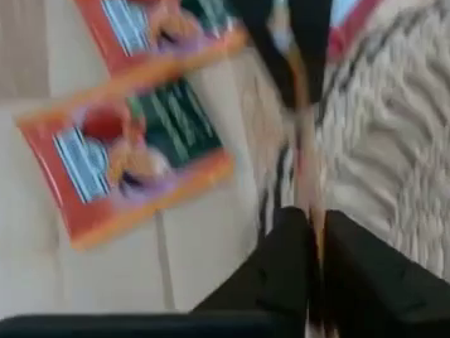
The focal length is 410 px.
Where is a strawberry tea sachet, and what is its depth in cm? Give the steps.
Location: (129, 150)
Opposite edges: (49, 184), (206, 113)
Apparent size = √((206 - 49)² + (184 - 113)²) = 172 px
Actual size ≈ 7.6 cm
Depth = focal length · actual size / apparent size = 410 · 7.6 / 172 = 18.1 cm
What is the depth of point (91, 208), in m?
0.178
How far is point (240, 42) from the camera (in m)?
0.212
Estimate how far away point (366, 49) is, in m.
0.217
